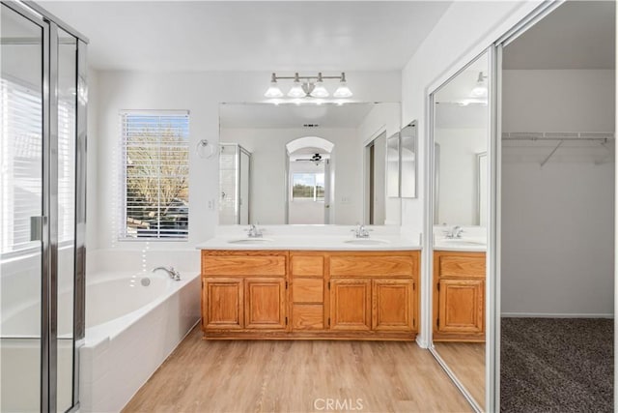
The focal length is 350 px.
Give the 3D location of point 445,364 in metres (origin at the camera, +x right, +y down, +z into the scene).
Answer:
(0.96, 1.11, 2.49)

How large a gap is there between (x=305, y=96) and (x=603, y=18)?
224cm

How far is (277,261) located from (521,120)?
6.83 ft

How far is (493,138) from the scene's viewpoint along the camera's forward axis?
1891 mm

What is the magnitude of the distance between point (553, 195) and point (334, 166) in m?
1.86

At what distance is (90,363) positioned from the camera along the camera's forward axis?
1.82 m

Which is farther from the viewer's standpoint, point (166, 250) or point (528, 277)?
point (166, 250)

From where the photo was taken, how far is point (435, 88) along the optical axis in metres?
2.68

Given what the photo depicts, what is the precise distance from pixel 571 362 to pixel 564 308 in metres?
0.36

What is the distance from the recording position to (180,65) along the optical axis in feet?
10.9

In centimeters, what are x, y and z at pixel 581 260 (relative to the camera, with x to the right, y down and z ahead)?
(179, 36, 232)

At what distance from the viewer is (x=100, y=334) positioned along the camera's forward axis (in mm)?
1982

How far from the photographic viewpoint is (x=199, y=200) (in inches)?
139

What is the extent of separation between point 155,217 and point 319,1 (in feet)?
8.28

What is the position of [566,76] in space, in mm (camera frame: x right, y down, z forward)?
(1602, -805, 2199)

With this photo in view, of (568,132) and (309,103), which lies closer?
(568,132)

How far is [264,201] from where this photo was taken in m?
3.57

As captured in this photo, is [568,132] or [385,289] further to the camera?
[385,289]

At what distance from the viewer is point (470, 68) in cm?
215

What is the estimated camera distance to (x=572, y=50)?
2119 mm

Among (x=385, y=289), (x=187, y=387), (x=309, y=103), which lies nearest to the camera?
(x=187, y=387)

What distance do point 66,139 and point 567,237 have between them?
306cm

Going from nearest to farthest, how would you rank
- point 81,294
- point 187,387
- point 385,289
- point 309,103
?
point 81,294, point 187,387, point 385,289, point 309,103
